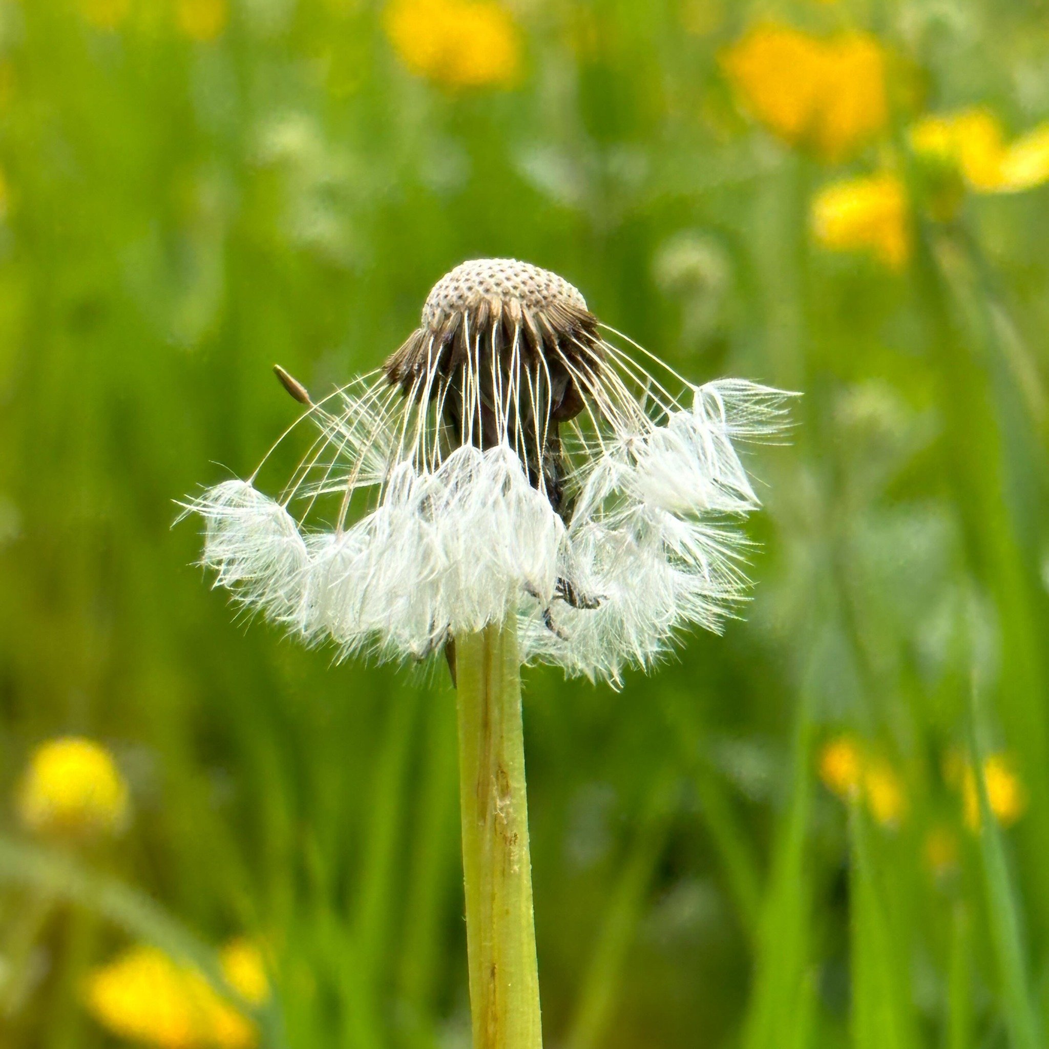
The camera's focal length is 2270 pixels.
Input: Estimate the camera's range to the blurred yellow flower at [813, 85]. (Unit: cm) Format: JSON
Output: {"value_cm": 36.5}
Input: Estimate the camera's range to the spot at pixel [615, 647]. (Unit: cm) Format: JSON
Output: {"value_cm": 18.2}
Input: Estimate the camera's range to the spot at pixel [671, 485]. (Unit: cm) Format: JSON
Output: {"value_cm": 16.8}
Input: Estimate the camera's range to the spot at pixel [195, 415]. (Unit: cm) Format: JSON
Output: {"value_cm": 36.8}
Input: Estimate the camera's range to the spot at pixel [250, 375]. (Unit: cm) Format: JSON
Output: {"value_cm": 36.6}
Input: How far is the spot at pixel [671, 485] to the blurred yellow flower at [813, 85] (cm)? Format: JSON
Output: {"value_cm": 21.2}
